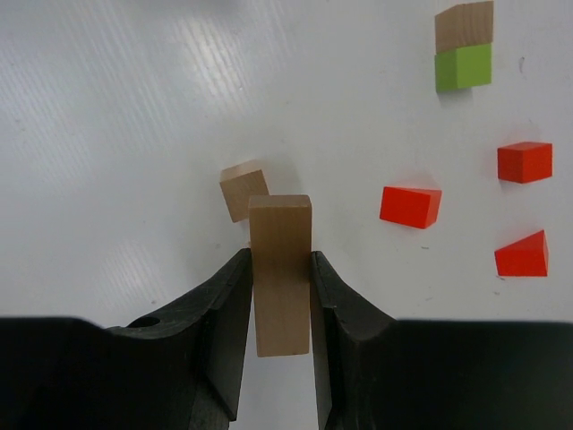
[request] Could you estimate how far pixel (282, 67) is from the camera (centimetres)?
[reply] The depth is 22.7 cm.
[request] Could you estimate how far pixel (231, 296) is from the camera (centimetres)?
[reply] The depth is 9.5 cm.
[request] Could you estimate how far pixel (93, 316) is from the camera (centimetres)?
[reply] The depth is 24.8 cm.
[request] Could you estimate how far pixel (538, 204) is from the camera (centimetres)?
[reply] The depth is 28.7 cm.
